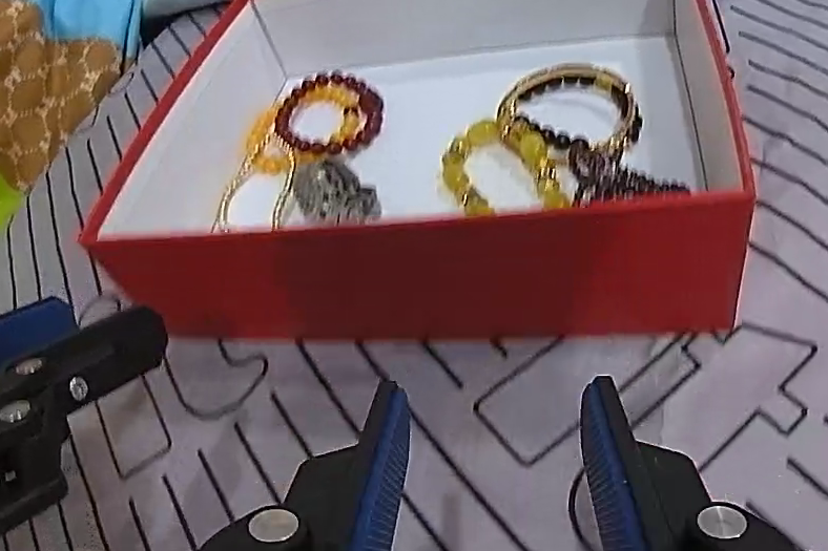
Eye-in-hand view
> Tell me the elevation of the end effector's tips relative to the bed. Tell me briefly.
I'd estimate 6.8 centimetres.
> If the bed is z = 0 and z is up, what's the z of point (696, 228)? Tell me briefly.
It's 5.4 centimetres up.
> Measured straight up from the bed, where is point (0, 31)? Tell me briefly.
It's 7.7 centimetres up.
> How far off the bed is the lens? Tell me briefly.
It's 18.9 centimetres up.
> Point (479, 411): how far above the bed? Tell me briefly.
It's 0.0 centimetres up.
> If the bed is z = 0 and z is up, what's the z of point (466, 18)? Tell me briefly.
Its height is 1.9 centimetres.
